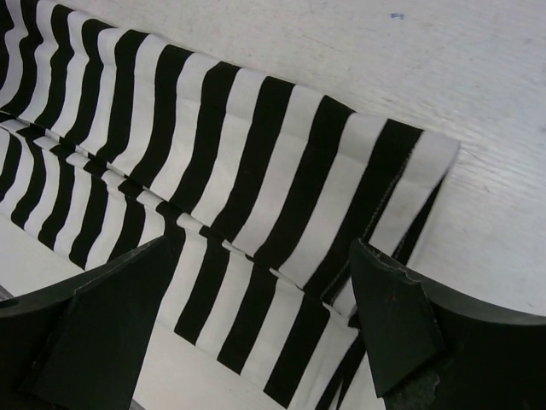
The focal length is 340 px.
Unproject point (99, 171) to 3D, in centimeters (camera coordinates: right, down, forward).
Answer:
(-14.2, -3.2, 27.1)

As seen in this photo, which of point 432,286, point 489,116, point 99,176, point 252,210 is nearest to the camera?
point 432,286

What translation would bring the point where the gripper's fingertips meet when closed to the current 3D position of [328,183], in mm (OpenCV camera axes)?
(41, -33, 57)

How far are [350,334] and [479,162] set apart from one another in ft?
0.411

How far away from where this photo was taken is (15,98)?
297 mm

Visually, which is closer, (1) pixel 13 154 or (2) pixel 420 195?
(2) pixel 420 195

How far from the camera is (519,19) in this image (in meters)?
0.165

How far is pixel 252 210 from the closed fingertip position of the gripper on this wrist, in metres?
0.078

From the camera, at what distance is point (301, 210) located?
0.214m

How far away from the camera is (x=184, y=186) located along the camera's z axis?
242 millimetres

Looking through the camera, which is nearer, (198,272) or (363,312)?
(363,312)

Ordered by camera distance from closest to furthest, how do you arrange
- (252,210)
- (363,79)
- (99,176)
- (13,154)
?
(363,79) < (252,210) < (99,176) < (13,154)

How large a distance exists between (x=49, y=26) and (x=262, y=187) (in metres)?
0.232

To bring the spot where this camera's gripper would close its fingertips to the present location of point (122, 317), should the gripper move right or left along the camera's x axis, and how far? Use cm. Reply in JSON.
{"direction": "left", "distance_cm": 4.0}

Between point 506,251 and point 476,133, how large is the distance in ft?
0.213

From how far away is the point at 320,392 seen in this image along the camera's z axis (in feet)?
0.731

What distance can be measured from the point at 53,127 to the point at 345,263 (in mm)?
270

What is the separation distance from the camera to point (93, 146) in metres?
0.271

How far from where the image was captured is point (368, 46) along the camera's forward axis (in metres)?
0.191

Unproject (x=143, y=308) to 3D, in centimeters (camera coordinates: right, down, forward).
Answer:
(-4.7, 3.5, 11.9)

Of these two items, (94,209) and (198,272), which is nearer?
(198,272)

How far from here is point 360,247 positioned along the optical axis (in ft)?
0.442

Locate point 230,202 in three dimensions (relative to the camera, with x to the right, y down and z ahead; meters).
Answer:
(-0.029, -0.006, 0.230)

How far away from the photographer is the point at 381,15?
0.187m

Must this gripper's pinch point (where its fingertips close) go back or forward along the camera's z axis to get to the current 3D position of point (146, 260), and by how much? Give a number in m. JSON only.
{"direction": "back", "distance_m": 0.028}

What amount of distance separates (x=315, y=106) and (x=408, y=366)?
155 millimetres

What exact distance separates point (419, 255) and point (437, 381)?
0.131m
